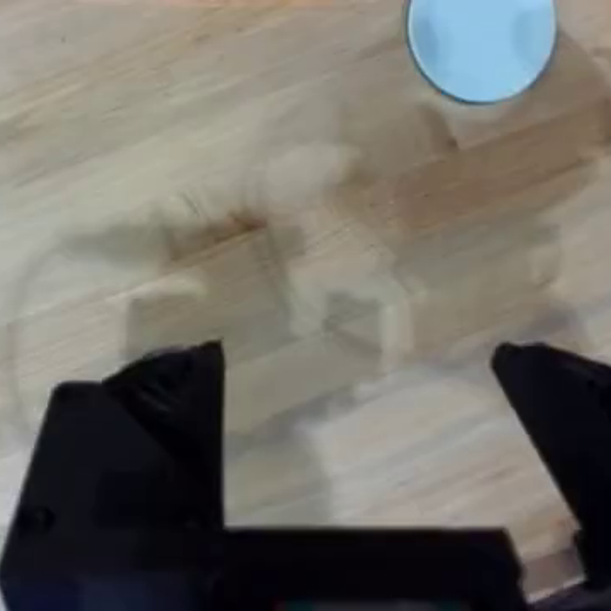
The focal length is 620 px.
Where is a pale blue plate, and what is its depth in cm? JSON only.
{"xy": [482, 41], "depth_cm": 47.1}
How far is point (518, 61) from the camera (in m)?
0.472
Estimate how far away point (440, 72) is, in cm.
46.8
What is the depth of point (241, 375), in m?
0.472
